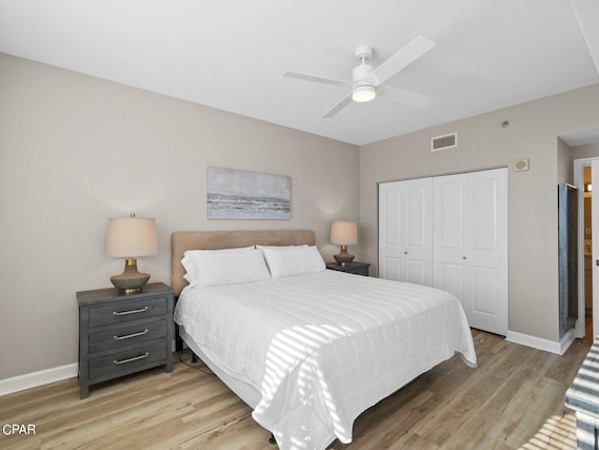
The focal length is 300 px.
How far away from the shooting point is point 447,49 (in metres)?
2.31

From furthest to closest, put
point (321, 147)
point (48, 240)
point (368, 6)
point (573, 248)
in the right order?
point (321, 147)
point (573, 248)
point (48, 240)
point (368, 6)

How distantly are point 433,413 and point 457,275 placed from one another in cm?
225

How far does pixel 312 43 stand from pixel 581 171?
3.47m

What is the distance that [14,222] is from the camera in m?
2.38

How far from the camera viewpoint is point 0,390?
2.31 meters

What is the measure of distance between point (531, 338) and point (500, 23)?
3102 millimetres

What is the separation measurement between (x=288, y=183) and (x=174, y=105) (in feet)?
5.46

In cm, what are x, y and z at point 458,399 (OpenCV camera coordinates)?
(119, 131, 227)

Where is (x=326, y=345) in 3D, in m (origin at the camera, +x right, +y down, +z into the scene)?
(0.15, 0.65, 1.64)

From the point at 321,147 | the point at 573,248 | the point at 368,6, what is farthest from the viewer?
the point at 321,147

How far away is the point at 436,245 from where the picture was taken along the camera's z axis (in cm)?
415

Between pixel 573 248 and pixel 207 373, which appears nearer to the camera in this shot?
pixel 207 373

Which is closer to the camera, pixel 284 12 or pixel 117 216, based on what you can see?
pixel 284 12

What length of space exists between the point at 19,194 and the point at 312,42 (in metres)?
2.60

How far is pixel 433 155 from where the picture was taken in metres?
4.11

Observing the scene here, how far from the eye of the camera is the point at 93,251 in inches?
107

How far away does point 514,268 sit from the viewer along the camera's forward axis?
11.2ft

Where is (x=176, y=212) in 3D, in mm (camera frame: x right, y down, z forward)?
(-1313, -134, 3198)

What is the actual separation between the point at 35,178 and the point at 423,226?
4.36 metres

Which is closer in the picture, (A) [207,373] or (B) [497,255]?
(A) [207,373]

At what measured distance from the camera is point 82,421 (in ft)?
6.59

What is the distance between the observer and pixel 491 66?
8.42ft
